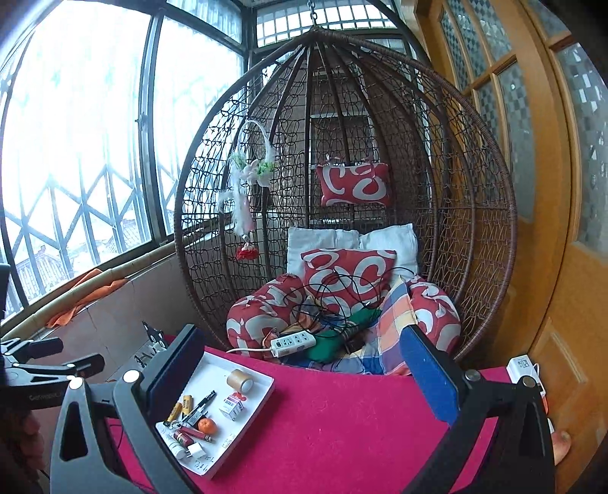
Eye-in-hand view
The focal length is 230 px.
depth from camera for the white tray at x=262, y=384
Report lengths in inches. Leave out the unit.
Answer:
20.6
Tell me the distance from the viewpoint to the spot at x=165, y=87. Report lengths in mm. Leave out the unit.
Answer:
803
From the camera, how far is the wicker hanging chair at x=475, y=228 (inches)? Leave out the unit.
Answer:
22.6
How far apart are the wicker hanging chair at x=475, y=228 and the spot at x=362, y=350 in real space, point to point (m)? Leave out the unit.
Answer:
0.516
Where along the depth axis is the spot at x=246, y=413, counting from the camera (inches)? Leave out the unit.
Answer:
17.4
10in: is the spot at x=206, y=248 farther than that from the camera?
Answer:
Yes.
